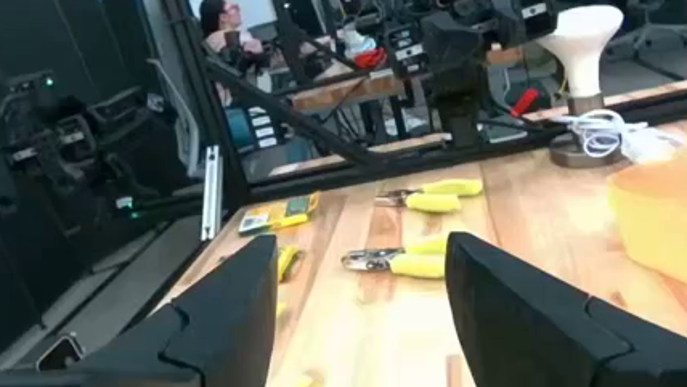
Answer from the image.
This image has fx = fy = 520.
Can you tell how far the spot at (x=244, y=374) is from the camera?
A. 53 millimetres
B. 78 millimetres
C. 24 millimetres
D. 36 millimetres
B
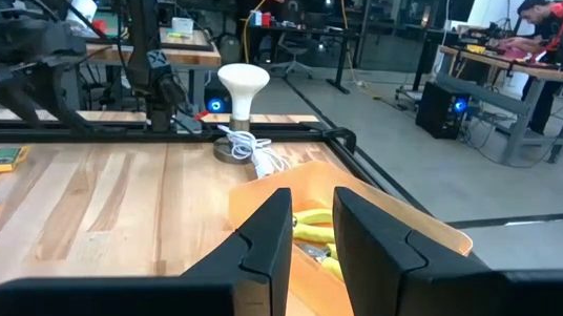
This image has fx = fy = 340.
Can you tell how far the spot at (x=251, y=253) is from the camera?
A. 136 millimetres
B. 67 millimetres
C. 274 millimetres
B
